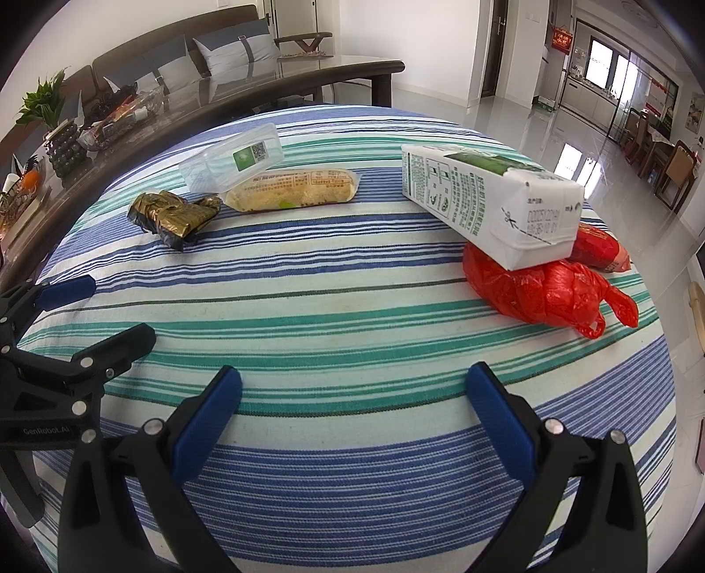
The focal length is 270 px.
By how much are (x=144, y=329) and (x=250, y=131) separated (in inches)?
5.70

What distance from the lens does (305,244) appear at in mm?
157

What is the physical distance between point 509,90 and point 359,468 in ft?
12.322

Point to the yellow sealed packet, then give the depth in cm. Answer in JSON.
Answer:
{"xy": [293, 190], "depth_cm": 16.8}

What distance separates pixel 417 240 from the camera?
0.158 meters

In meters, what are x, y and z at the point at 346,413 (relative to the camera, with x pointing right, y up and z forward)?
(-0.003, -0.048, 0.103)

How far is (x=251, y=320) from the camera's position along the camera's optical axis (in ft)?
0.421

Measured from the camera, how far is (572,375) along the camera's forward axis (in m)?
0.105

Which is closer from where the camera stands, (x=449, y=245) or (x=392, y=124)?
(x=449, y=245)

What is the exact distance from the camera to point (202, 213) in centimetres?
15.4

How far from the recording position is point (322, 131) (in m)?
0.264

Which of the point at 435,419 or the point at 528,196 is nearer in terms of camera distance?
the point at 528,196

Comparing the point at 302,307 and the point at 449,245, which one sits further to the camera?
the point at 449,245

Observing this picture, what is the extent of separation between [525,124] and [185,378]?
9.349ft

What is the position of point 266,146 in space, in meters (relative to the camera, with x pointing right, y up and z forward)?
(-0.061, 0.105, 0.163)

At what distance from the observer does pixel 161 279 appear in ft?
0.478

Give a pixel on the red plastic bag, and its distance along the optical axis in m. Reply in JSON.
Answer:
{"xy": [547, 291], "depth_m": 0.103}

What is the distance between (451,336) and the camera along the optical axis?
4.79 inches

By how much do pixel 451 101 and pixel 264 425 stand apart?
257.4 cm
